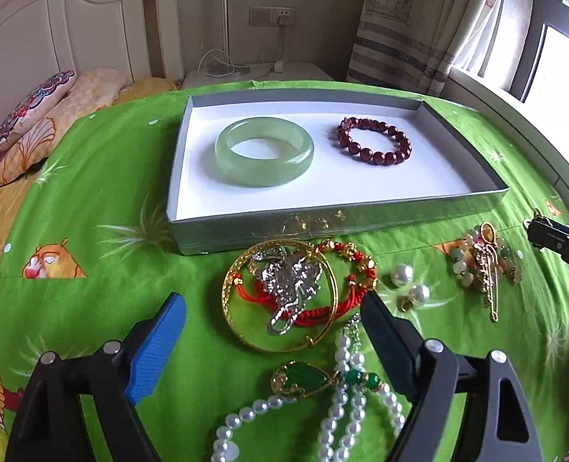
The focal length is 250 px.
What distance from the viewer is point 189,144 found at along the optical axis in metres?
0.204

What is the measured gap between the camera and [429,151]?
0.240 m

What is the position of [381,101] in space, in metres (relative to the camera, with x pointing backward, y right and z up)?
(-0.265, 0.121, 0.158)

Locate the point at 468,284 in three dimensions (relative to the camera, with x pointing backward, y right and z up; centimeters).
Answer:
(-13.9, 12.9, -3.7)

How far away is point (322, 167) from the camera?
0.200m

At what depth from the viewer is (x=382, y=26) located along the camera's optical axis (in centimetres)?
53.5

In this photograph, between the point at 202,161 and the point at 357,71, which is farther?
the point at 357,71

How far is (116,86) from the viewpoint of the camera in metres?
0.603

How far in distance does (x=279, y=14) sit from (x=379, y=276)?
39.68 inches

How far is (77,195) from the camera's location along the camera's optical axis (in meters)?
0.166

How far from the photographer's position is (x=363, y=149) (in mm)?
207

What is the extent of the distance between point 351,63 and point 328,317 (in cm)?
85.6

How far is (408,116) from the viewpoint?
281 mm

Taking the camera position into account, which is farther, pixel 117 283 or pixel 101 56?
pixel 101 56

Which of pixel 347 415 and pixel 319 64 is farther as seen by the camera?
pixel 319 64

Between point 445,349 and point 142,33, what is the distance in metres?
1.064

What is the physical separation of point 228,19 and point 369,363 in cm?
104.1
